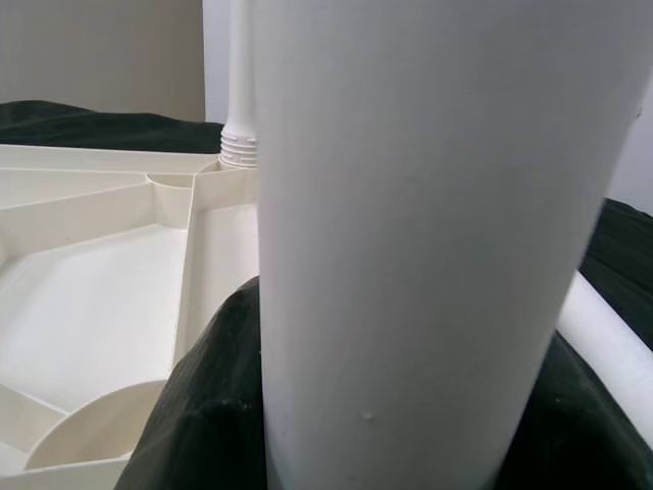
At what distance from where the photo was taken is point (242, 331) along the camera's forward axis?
0.218ft

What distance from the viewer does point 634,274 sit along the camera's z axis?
1.321ft

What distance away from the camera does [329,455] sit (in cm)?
5.5

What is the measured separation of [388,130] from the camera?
46 millimetres

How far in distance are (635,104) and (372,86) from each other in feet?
0.10

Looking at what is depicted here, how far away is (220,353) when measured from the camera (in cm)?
6.2

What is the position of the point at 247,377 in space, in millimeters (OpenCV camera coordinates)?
(-11, 20, 59)

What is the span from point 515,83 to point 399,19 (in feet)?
0.04

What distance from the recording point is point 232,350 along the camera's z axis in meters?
0.06

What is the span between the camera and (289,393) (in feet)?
0.18

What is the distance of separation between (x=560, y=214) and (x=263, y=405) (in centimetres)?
4.7

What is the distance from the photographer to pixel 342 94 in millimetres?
46

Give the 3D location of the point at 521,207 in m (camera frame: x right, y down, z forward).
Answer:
(0.023, -0.004, 0.049)

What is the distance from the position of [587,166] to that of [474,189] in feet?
0.05

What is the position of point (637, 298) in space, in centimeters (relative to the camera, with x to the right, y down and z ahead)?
(26.9, 5.1, 35.5)

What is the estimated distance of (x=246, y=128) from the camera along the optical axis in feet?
1.35
